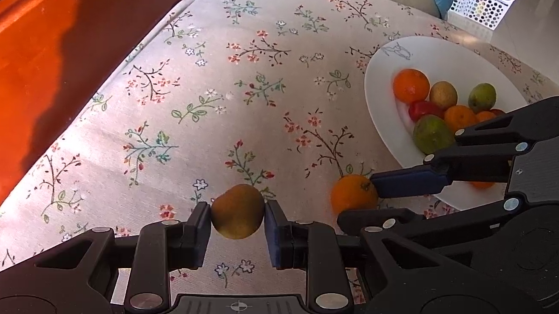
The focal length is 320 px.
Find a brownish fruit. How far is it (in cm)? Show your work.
Position in the image: (238, 211)
Edges: (216, 229), (262, 196)
Size in pixels = √((262 − 216)² + (229 − 196)²) = 57 px
True size ≈ 2.6 cm
Distance = focal length × true size / size in pixels = 320 × 2.6 / 57 = 14.6 cm
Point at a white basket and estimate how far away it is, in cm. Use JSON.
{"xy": [478, 4], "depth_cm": 89.4}
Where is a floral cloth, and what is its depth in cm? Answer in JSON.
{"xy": [247, 85], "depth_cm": 27.2}
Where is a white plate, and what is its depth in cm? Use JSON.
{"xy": [441, 60], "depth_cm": 27.6}
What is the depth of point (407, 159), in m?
0.206
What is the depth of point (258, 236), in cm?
19.1
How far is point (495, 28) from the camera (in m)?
0.947
